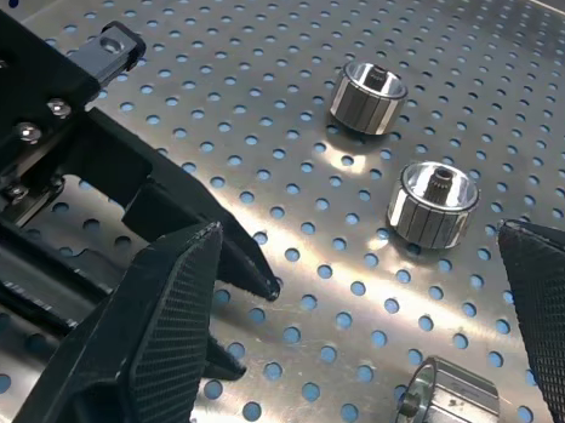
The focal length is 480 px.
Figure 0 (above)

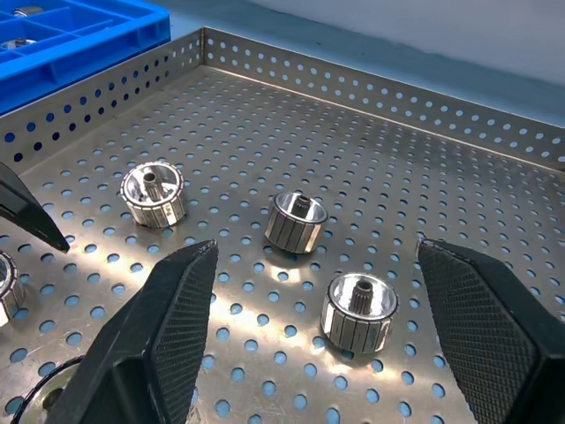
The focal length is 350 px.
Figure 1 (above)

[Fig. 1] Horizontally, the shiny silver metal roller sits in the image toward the left.
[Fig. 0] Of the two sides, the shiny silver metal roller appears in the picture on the right.
